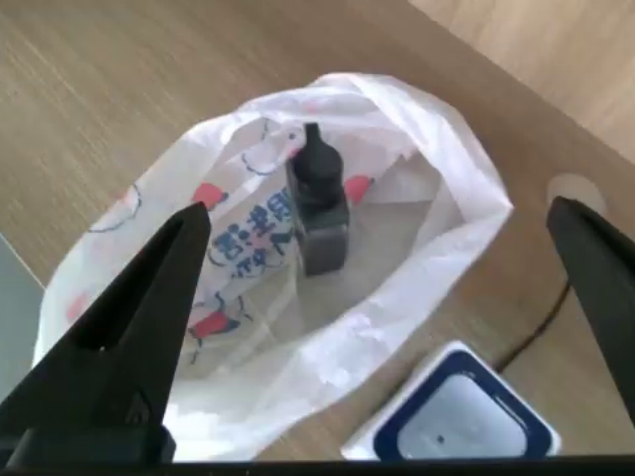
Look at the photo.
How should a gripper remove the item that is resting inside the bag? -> The gripper should descend through the bag's opening, grasp the item gently by its sides and lift it straight up without catching the thin plastic.
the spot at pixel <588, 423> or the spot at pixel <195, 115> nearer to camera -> spot at pixel <588, 423>
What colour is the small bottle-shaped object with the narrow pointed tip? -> The small bottle-shaped object is black.
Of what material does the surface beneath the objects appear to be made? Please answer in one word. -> Wood
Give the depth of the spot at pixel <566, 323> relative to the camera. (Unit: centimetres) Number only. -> 33.2
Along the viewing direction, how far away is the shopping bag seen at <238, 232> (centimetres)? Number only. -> 37.2
